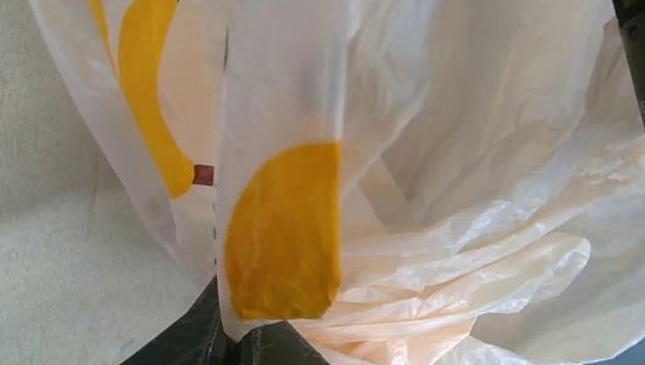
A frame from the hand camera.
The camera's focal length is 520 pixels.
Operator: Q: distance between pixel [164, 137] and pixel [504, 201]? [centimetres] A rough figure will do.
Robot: roughly 13 cm
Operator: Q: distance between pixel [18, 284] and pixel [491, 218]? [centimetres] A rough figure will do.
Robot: roughly 18 cm
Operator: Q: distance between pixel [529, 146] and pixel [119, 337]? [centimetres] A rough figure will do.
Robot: roughly 18 cm
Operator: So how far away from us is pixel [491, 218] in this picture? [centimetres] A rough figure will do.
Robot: roughly 20 cm
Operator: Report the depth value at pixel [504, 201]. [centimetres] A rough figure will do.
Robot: roughly 21 cm
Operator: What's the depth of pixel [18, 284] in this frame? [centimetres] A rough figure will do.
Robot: roughly 17 cm
